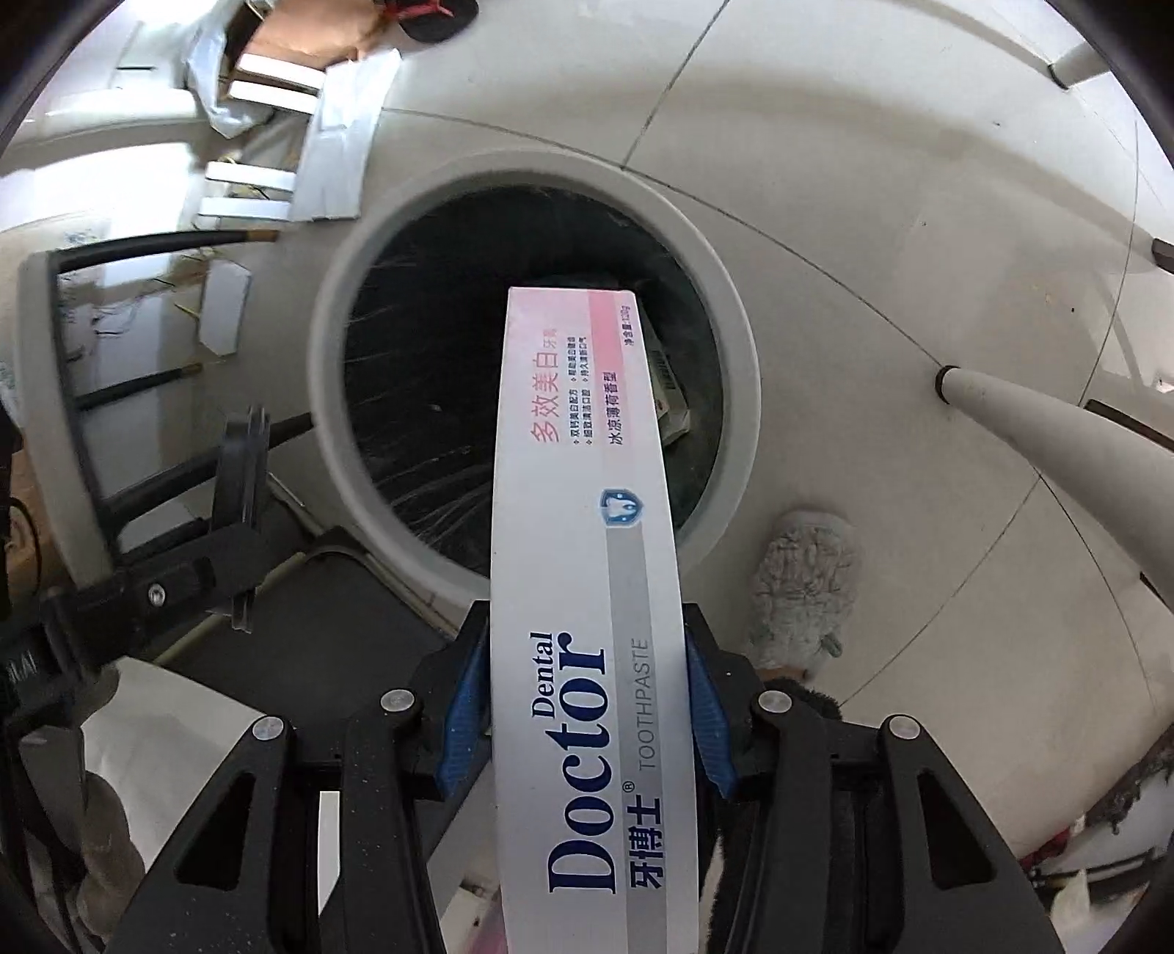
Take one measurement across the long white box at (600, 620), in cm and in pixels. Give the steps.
Actual size ≈ 4.3 cm
Endpoints: (491, 625), (681, 617)
Apparent size = √((681 − 491)² + (625 − 617)²) = 190 px
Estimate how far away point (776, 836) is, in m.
0.042
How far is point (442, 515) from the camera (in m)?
0.270
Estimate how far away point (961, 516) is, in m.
0.344
